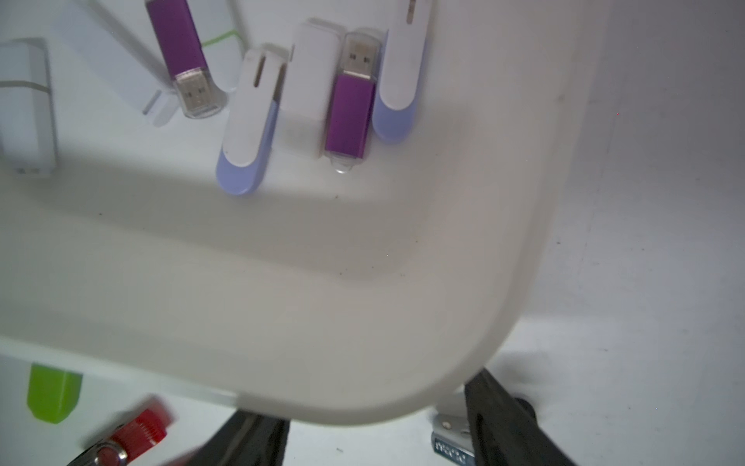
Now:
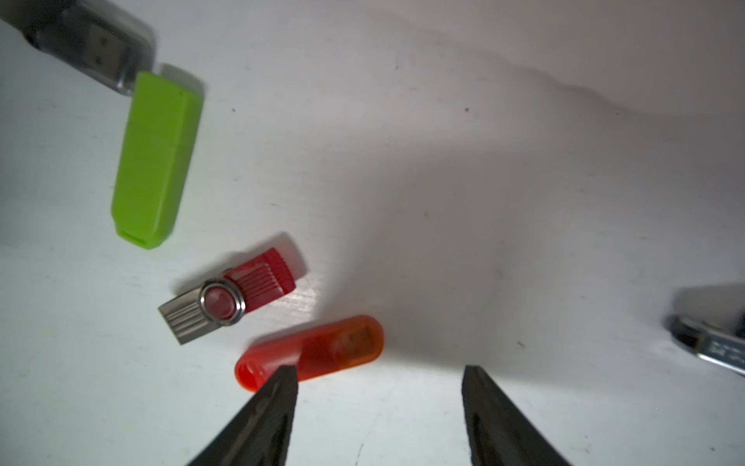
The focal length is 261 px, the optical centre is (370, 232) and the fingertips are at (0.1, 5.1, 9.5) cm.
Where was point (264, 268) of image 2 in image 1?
[140, 427]
